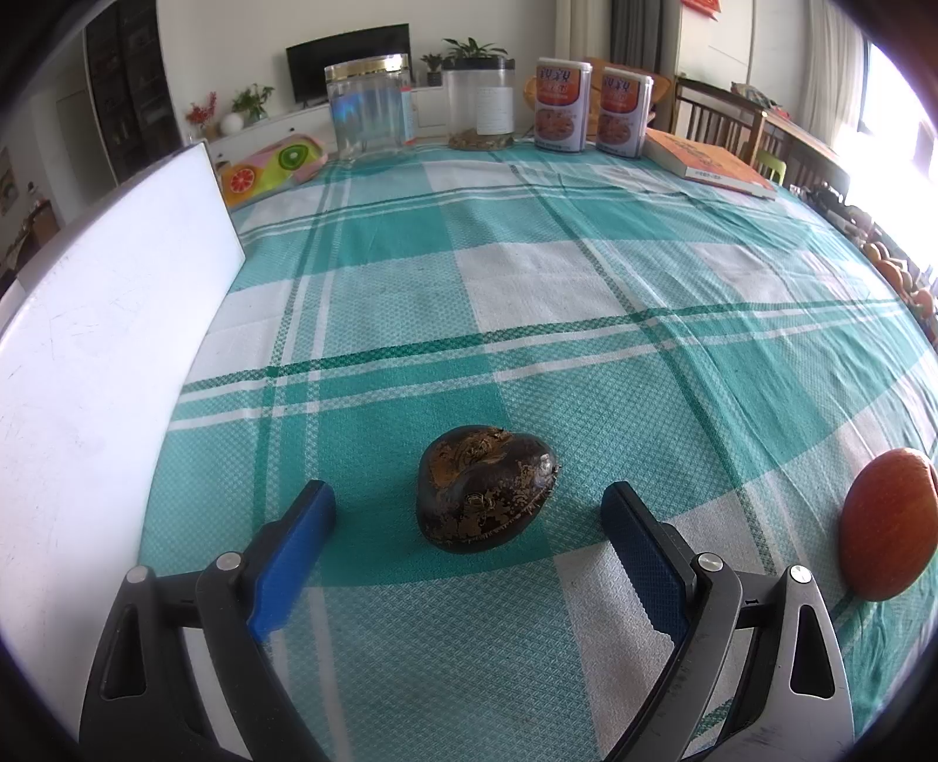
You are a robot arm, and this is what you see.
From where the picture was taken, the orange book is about 324 mm away.
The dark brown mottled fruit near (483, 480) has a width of 36 mm.
